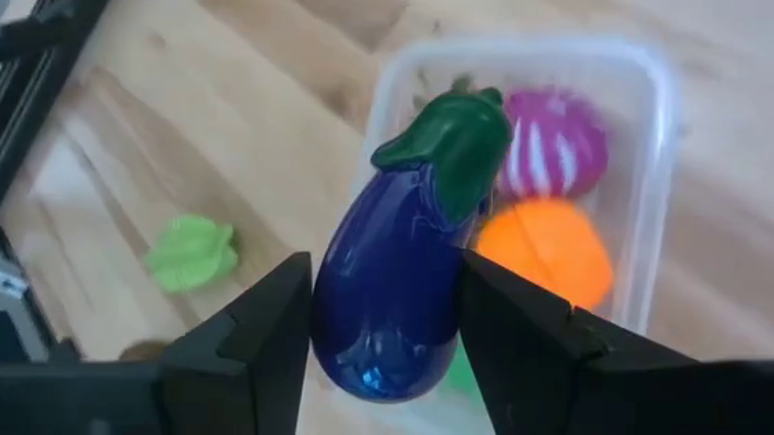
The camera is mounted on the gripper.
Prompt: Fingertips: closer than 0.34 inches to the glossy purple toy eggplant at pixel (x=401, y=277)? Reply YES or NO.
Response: NO

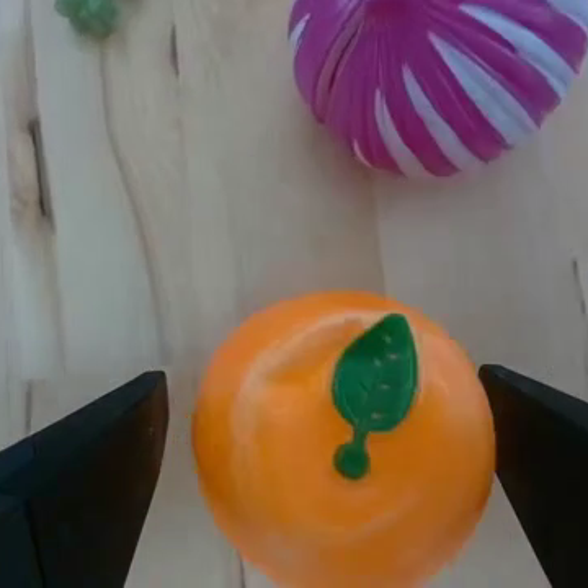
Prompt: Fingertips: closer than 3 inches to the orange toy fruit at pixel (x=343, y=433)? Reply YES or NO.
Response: YES

